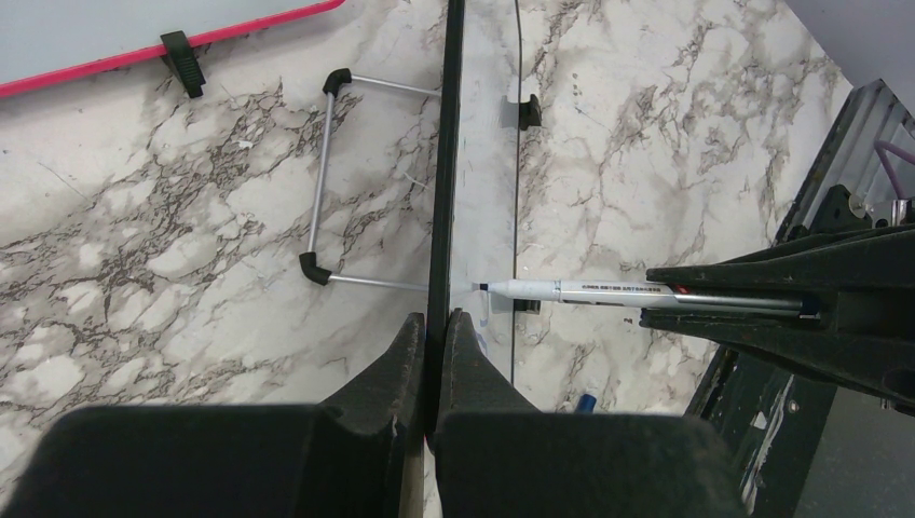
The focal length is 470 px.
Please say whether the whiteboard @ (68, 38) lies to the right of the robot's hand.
nope

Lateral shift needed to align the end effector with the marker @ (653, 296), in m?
right: 0.086 metres

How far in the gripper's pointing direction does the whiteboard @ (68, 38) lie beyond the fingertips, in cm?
17.5 centimetres

